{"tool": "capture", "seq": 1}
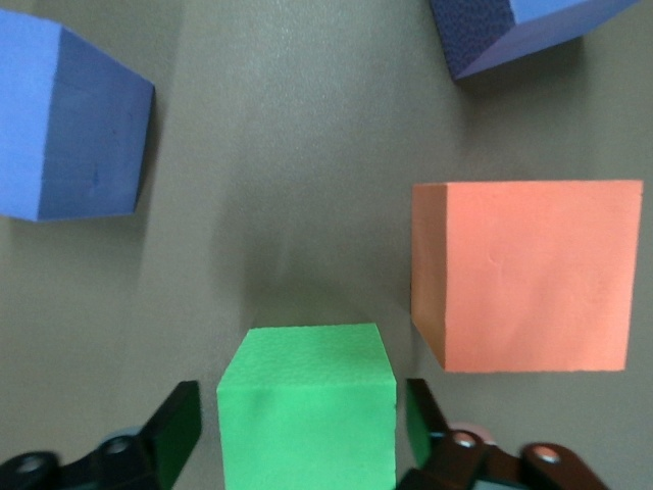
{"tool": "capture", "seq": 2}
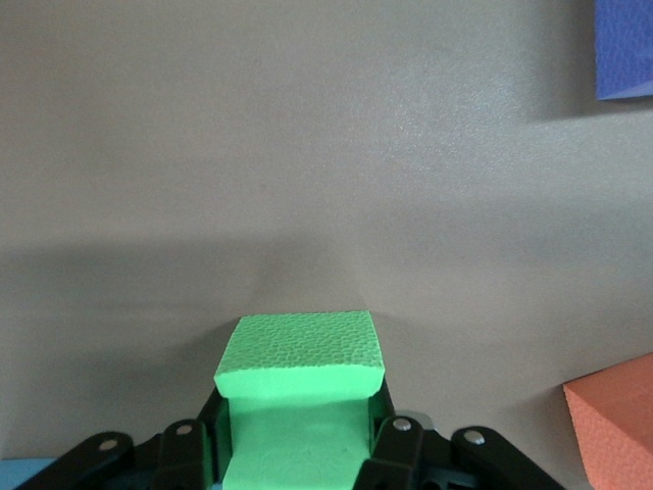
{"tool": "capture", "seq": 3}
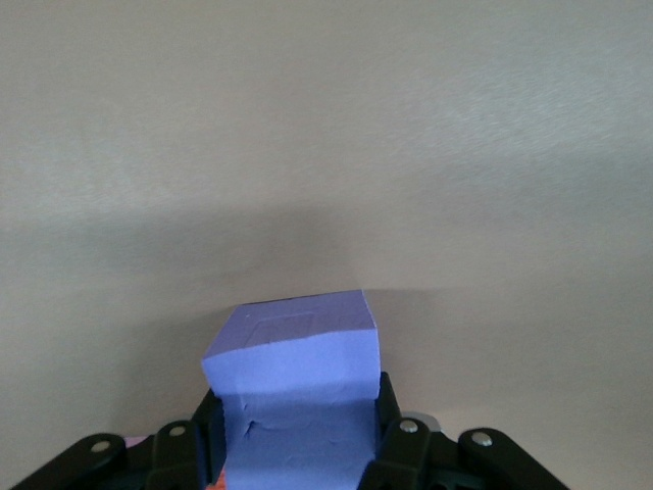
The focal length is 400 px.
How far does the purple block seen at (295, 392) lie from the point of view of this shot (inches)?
Roughly 5.1 inches
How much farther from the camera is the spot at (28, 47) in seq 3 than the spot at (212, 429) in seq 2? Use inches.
2.3 inches
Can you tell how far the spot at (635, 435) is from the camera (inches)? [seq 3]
Roughly 7.6 inches
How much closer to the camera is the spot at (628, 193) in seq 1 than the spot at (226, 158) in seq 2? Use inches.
2.4 inches
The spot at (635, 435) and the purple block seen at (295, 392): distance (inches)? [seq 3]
Roughly 7.0 inches
